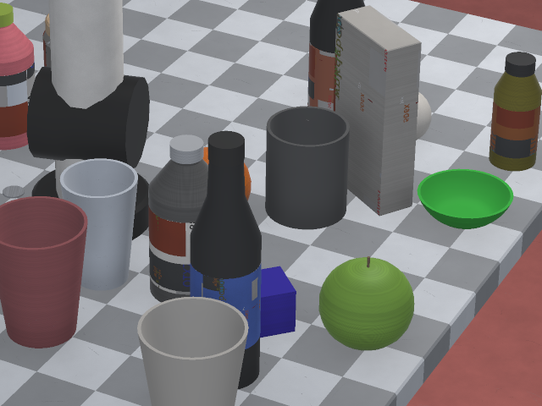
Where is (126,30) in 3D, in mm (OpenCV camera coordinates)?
(-163, -194, 2443)

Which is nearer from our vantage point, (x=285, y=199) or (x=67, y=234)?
(x=67, y=234)

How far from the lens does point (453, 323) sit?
1959 mm

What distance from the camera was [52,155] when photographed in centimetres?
202.4

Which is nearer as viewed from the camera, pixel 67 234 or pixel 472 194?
pixel 67 234

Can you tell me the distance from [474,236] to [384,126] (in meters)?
0.14

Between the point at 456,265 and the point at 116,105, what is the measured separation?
1.154 feet

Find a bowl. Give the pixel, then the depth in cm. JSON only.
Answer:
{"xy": [465, 197], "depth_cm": 213.1}

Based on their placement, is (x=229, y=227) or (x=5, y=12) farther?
(x=5, y=12)

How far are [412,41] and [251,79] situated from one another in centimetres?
35.2

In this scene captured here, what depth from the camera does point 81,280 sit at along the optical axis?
1992 mm

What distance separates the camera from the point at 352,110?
210.2 cm

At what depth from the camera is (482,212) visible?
6.926 ft

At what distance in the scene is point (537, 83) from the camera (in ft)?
7.08

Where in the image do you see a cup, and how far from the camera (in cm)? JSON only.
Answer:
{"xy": [41, 269], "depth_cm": 185.6}

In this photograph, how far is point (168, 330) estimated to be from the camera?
71.28 inches

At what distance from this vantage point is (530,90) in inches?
84.57

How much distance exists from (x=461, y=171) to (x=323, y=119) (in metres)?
0.15

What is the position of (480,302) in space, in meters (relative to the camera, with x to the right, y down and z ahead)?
(0.195, 0.093, 2.019)
